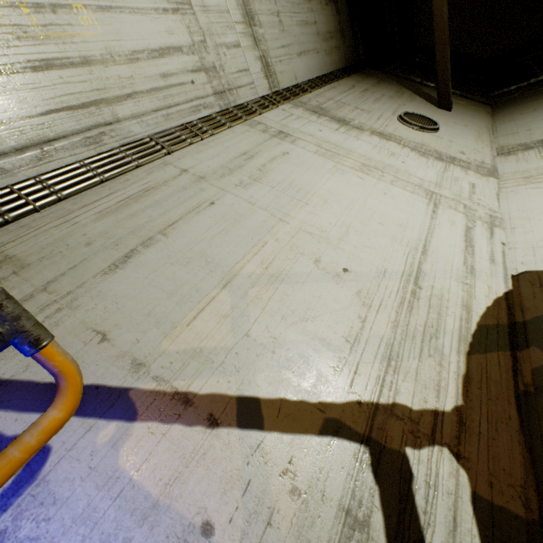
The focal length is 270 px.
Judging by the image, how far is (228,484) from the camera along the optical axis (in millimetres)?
1241

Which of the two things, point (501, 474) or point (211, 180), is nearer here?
point (501, 474)

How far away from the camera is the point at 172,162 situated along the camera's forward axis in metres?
2.99

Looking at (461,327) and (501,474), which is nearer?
(501,474)

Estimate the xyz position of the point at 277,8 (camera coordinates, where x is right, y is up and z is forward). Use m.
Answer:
(0.11, 5.00, 5.17)

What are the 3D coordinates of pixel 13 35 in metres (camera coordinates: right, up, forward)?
(-2.14, 1.96, 2.25)

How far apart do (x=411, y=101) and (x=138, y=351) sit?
7.98m

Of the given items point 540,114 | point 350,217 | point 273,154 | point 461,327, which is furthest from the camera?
point 540,114

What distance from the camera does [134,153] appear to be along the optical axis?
2.88 metres

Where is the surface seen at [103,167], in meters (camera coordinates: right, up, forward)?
(-1.61, 0.99, 2.59)

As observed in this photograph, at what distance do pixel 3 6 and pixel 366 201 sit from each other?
12.0ft

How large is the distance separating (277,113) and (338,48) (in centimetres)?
484

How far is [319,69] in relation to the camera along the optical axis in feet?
21.5

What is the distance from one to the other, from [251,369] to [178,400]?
42cm

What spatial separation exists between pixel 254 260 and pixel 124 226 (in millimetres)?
1101

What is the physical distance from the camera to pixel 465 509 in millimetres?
1321

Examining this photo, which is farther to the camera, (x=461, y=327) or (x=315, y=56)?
(x=315, y=56)

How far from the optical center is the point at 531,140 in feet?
16.1

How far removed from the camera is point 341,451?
1.40 meters

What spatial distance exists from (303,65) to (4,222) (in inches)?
248

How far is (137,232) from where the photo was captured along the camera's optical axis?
2205 mm

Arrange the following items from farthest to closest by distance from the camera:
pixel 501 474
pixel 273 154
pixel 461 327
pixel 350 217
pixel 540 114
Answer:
1. pixel 540 114
2. pixel 273 154
3. pixel 350 217
4. pixel 461 327
5. pixel 501 474

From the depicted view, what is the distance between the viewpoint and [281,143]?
3.78m
